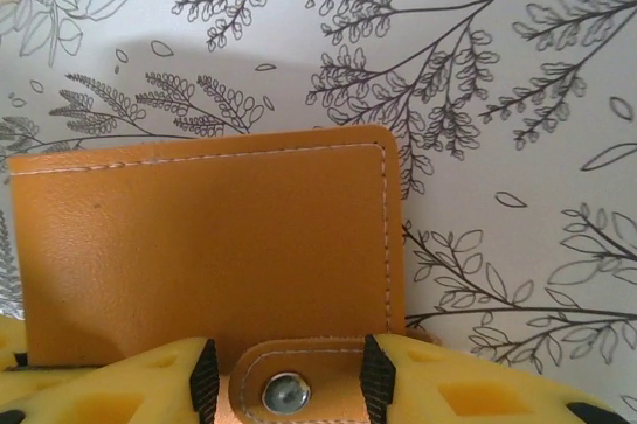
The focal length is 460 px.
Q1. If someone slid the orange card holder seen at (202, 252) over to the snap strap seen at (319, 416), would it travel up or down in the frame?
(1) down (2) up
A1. 1

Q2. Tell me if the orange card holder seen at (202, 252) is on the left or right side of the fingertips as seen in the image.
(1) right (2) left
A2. 2

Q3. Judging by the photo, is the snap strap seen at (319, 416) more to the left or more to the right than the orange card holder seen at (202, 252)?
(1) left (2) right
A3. 2

